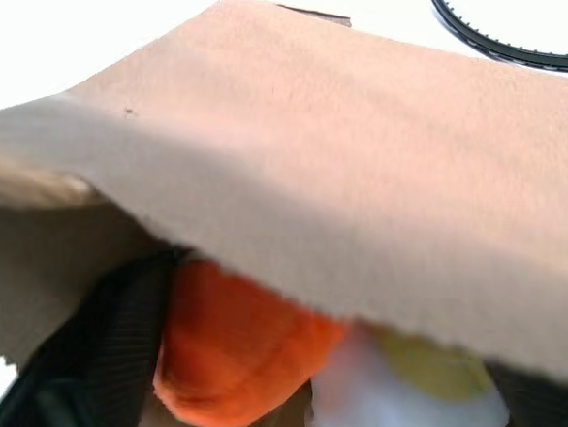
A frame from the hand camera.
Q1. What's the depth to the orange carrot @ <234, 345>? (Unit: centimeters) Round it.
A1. 8 cm

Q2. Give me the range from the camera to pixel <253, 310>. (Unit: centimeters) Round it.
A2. 9 cm

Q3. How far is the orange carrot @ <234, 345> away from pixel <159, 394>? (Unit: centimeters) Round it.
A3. 2 cm

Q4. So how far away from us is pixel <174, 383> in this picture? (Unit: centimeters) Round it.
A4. 8 cm

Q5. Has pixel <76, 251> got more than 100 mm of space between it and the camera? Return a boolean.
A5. false

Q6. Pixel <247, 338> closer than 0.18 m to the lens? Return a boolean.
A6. true

